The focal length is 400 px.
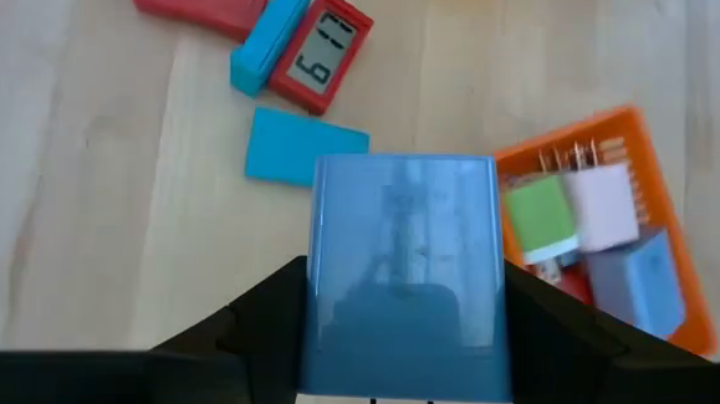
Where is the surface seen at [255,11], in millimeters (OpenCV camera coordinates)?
(-55, -100, 212)

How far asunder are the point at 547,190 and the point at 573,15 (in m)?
0.183

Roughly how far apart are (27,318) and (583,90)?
1.189 feet

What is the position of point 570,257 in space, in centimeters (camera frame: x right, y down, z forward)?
(11.3, 3.0, 21.7)

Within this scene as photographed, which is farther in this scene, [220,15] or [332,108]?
[332,108]

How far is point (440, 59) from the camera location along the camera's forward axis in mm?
260

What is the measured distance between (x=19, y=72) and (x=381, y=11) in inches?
7.61

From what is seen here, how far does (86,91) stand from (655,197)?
314 millimetres

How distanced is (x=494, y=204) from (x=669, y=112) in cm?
32.5

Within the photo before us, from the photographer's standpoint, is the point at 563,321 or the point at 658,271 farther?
the point at 658,271

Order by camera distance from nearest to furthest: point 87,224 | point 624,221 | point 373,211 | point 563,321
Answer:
point 563,321
point 373,211
point 87,224
point 624,221

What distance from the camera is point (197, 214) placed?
0.206 m

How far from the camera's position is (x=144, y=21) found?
0.678ft

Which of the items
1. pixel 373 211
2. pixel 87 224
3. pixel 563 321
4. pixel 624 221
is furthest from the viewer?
pixel 624 221

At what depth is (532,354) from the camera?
0.257 ft

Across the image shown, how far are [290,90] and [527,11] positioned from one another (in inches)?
7.40

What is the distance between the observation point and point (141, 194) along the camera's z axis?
19.9 cm

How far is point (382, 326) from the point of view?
0.084m

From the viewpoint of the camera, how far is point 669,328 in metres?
0.225

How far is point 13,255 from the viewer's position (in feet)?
0.591

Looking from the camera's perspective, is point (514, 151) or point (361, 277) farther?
point (514, 151)

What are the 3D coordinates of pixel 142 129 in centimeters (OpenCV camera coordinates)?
(-11.0, -3.6, 20.2)

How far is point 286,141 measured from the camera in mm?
209
